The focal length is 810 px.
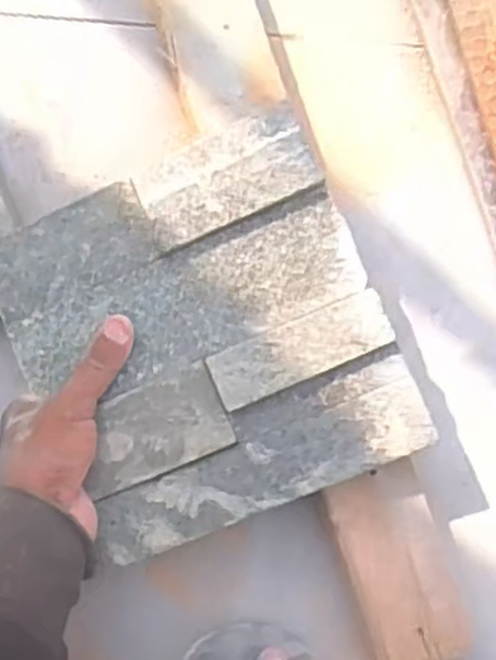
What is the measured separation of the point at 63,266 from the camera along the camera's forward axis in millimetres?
457

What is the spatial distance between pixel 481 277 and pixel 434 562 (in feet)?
0.567

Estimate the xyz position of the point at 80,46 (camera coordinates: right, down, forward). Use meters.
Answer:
(-0.107, -0.180, 0.523)

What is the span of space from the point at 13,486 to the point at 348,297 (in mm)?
201

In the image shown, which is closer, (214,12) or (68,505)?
(68,505)

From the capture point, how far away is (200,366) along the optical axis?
0.445m

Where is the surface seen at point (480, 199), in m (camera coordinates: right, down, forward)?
(0.139, -0.078, 0.512)

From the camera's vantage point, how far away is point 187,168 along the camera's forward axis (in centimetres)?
45.4

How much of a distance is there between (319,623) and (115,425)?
185mm

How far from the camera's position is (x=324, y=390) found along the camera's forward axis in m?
0.444

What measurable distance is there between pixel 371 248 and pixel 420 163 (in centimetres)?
5.8

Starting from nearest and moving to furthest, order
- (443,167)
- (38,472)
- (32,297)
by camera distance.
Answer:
1. (38,472)
2. (32,297)
3. (443,167)

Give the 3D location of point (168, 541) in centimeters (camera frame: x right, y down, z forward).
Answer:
(-4.4, 11.9, 44.5)

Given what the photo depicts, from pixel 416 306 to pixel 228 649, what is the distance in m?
0.235

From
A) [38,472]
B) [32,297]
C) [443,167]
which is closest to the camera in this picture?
[38,472]

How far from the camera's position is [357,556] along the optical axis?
46.7 centimetres

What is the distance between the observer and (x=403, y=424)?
1.443 feet

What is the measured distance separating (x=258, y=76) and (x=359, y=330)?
16.5 centimetres

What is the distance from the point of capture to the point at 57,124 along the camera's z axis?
51.7 centimetres

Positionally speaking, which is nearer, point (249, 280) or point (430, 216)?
point (249, 280)

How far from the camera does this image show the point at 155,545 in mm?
445

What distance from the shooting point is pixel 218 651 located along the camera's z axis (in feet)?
1.491
